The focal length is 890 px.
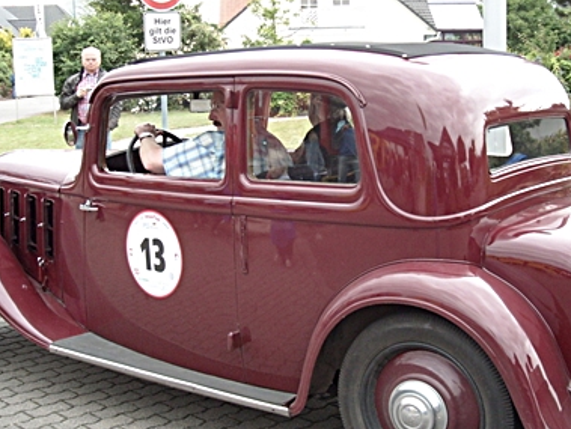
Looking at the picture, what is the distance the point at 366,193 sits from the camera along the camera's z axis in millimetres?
3517

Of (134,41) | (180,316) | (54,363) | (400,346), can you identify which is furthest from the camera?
(134,41)

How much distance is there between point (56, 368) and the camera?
5157 millimetres

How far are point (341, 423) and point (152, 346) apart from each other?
3.20ft

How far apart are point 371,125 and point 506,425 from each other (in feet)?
4.04

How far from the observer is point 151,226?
4192 mm

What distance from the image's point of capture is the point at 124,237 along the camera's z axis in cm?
433

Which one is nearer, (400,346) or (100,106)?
(400,346)

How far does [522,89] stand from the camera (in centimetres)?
394

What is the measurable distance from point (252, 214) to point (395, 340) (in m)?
0.84

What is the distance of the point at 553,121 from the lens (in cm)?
422

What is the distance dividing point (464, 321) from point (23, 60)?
22214mm

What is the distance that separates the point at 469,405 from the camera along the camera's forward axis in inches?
129

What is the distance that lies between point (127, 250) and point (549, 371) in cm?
209

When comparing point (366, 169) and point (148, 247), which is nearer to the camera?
point (366, 169)

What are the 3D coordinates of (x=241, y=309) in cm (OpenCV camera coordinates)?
(-19, 41, 389)

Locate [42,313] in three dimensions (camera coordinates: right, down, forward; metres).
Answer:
(-1.29, 0.53, 4.72)

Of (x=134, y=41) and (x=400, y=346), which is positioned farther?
(x=134, y=41)

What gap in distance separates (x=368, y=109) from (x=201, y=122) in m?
1.12

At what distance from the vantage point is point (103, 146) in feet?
14.7

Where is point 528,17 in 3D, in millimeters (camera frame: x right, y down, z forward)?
(10830, -8816, 40209)

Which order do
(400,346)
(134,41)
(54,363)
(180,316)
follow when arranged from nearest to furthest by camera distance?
1. (400,346)
2. (180,316)
3. (54,363)
4. (134,41)

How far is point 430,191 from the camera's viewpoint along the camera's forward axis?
3.40m
